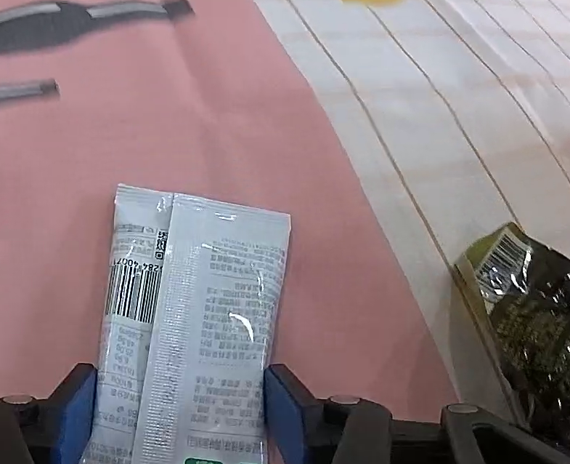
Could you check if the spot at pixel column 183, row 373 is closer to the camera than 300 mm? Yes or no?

Yes

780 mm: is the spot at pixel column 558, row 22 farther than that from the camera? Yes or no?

No

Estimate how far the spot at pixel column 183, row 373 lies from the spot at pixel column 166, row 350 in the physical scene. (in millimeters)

About 8 mm

